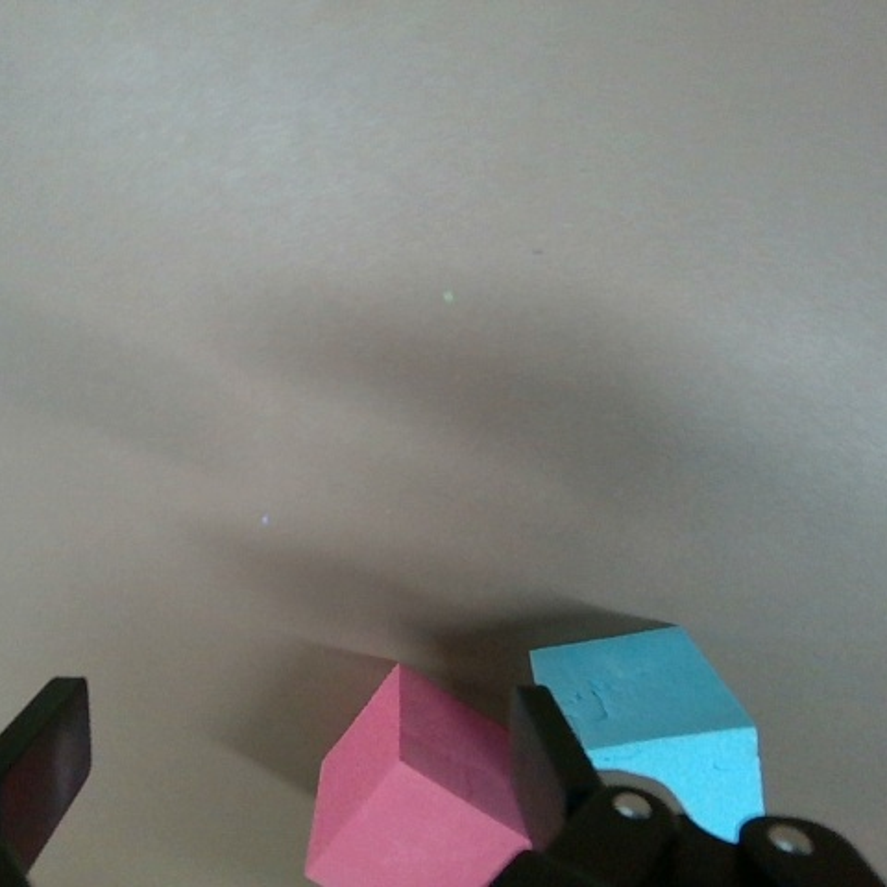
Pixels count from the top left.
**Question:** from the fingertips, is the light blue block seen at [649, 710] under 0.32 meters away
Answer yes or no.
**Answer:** yes

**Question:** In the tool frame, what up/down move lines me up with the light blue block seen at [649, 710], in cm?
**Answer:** Move 2.9 centimeters down.

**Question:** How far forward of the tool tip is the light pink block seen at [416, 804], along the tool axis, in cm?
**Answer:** I'd say 6.8 centimeters.

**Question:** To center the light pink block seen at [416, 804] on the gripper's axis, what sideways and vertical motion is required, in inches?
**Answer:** Go 1.3 inches right and 2.4 inches down.

